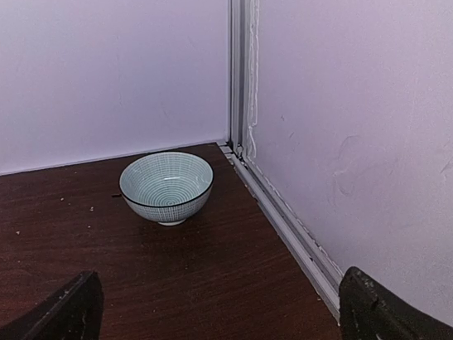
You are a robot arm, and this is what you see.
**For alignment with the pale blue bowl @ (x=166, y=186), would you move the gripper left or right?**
left

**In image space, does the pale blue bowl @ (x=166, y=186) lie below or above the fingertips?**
above

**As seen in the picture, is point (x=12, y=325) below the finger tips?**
yes

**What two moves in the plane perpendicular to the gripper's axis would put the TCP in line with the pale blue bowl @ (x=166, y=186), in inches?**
2.6 in left / 4.3 in down

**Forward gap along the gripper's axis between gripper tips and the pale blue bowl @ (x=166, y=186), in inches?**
roughly 9.3 in

